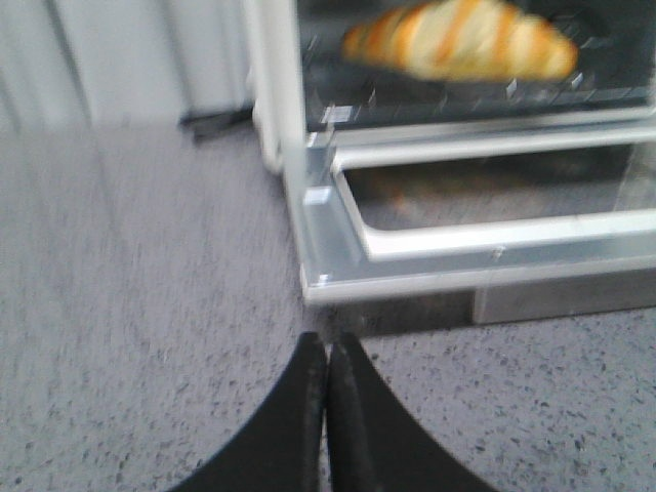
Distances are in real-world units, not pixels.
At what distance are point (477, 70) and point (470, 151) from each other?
51 millimetres

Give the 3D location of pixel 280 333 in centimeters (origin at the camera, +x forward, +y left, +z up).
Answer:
(23.0, 2.2, -4.9)

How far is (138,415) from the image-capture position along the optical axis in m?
0.192

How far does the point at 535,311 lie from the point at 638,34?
0.279m

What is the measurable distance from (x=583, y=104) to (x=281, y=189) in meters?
0.234

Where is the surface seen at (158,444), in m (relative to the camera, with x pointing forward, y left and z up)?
(0.180, 0.060, -0.077)

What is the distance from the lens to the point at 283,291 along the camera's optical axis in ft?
0.850

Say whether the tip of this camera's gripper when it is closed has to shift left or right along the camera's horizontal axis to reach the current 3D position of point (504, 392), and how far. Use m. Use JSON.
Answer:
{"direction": "right", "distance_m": 0.067}

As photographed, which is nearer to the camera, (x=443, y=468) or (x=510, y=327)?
(x=443, y=468)

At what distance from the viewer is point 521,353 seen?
212 mm

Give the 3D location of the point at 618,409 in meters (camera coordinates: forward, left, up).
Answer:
(0.184, -0.105, -0.066)

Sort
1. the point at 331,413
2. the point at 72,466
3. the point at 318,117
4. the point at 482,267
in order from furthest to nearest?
1. the point at 318,117
2. the point at 482,267
3. the point at 72,466
4. the point at 331,413

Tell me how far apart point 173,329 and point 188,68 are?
0.402m

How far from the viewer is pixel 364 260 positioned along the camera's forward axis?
213 millimetres

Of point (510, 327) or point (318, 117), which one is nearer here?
point (510, 327)

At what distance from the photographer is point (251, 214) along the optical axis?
34.0cm

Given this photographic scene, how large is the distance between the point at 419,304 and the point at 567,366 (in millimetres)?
68

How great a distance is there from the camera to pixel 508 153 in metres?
0.333

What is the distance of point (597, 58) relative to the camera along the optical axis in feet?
1.406

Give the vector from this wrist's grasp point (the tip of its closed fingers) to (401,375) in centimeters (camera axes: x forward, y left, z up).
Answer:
(8.7, -3.0, -2.7)

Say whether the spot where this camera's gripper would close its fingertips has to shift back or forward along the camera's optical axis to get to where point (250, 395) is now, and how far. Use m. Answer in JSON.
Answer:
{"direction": "forward", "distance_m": 0.081}

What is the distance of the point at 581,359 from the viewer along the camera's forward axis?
0.207m

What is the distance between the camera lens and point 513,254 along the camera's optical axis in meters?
0.215

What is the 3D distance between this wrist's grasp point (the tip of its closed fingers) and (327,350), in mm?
78

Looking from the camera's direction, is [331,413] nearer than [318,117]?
Yes

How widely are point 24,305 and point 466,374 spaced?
0.218 meters

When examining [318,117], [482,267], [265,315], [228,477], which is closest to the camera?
[228,477]
